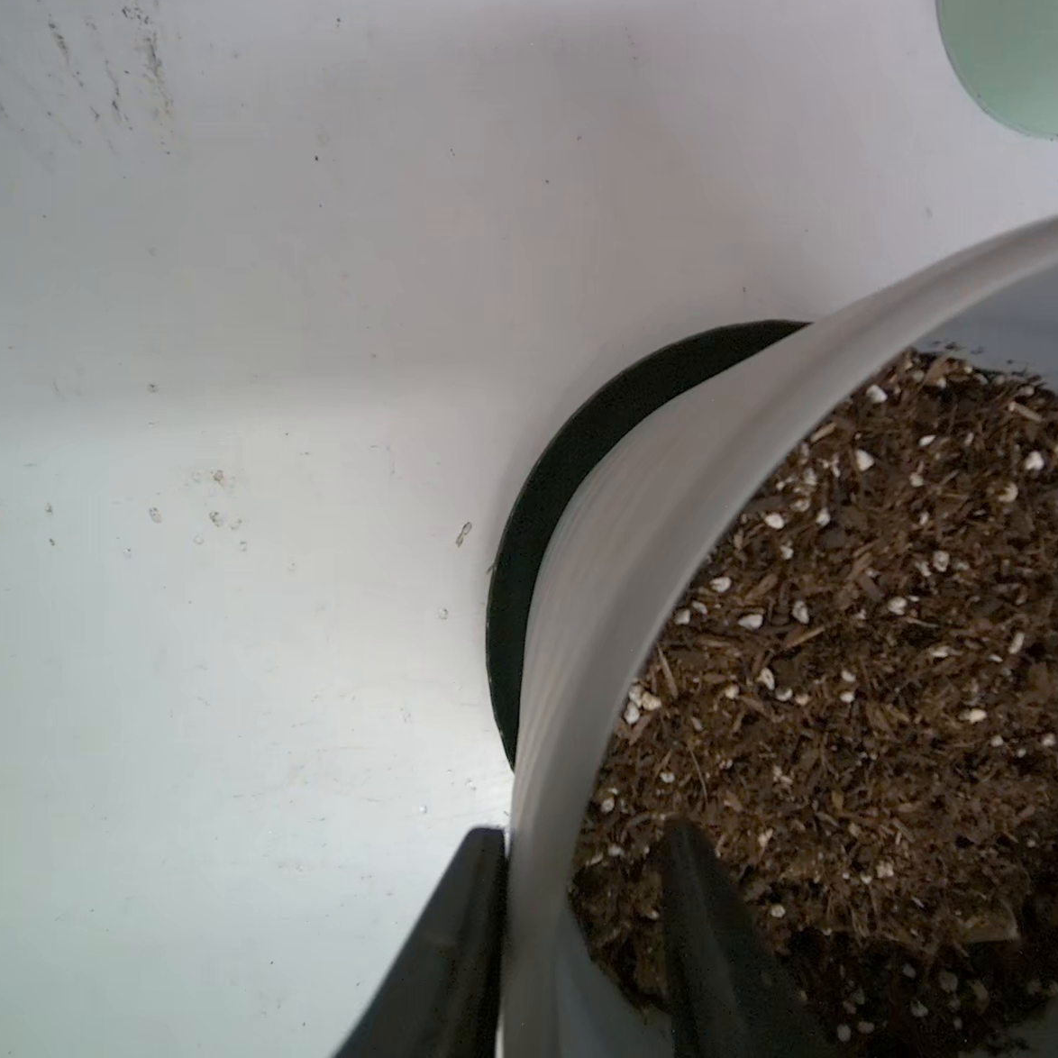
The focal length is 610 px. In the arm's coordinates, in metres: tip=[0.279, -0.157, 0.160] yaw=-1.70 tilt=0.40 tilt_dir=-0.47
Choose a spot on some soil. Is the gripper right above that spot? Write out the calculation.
Soil: at (906, 633)
Going straight down, the gripper lands at: (537, 605)
Offset right in the picture ≈ 0.079 m
Offset up in the picture ≈ 0.018 m (measured in the arm's xy plane; from this camera angle, the point appears below the landing spot)
Picture right, in the arm's axes = (cos(yaw), sin(yaw)) = (cos(-1.70), sin(-1.70)) = (-0.129, -0.992)
Picture up, in the arm's axes = (-sin(yaw), cos(yaw)) = (0.992, -0.129)
Move = offset right × picture right + offset up × picture up = 0.079 × (-0.129, -0.992) + 0.018 × (0.992, -0.129) = (0.008, -0.081) m
New position = tip + move = (0.279, -0.157) + (0.008, -0.081) = (0.287, -0.238) m
Length of the move = √(0.008² + (-0.081)²) = 0.081 m
Lined up (within 0.02 m)? 0.081 ≥ 0.02, so no
